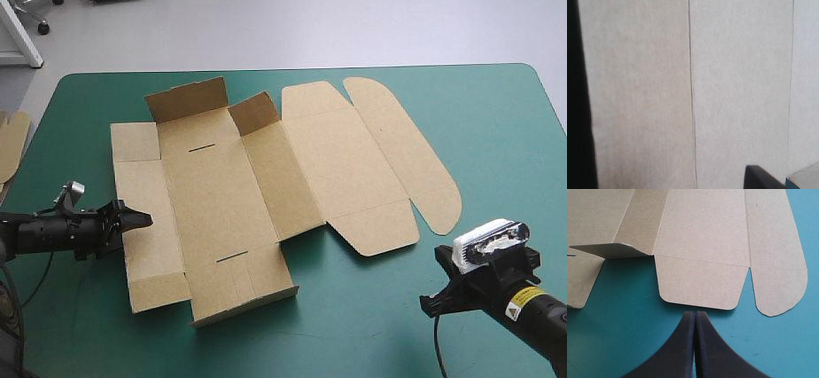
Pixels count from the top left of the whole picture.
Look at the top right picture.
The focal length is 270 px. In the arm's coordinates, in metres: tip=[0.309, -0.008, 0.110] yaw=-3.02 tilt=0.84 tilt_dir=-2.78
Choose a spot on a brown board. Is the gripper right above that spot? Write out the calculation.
Brown board: pixel (666, 107)
Going straight down, the gripper lands at: (631, 168)
Gap right in the image ≈ 0.031 m
Gap up in the image ≈ 0.027 m
Image right, in the arm's axes = (cos(yaw), sin(yaw)) = (cos(-3.02), sin(-3.02)) = (-0.993, -0.121)
Image up, in the arm's axes = (-sin(yaw), cos(yaw)) = (0.121, -0.993)
Move = gap right × image right + gap up × image up = 0.031 × (-0.993, -0.121) + 0.027 × (0.121, -0.993) = (-0.028, -0.031) m
Goal = tip + move = (0.309, -0.008) + (-0.028, -0.031) = (0.281, -0.039) m
Distance to move = √((-0.028)² + (-0.031)²) = 0.042 m
Lined up (within 0.02 m)? 0.042 ≥ 0.02, so no
